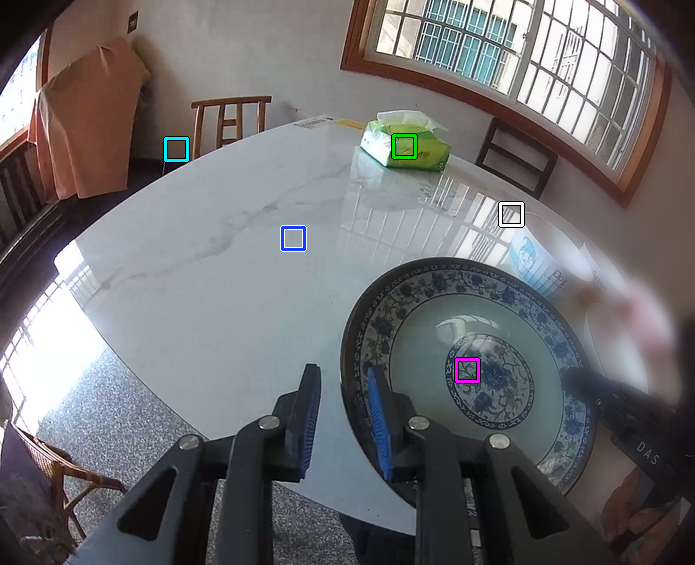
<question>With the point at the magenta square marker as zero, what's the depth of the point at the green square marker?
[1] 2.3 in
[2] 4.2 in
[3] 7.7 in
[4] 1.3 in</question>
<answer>3</answer>
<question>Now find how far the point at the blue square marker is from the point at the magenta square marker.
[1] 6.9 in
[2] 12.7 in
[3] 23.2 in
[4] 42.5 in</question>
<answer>1</answer>
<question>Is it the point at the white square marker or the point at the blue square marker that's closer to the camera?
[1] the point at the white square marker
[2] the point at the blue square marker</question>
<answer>2</answer>
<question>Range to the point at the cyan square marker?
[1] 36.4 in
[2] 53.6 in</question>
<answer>2</answer>
